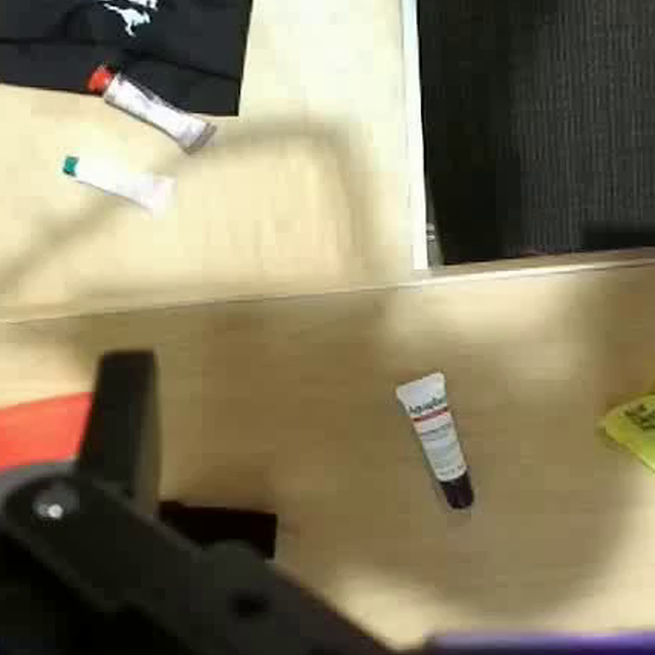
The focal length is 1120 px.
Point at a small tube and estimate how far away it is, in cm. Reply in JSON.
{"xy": [424, 394], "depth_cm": 66.1}
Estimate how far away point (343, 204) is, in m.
0.715
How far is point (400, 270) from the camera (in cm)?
72.0
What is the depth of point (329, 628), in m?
0.089
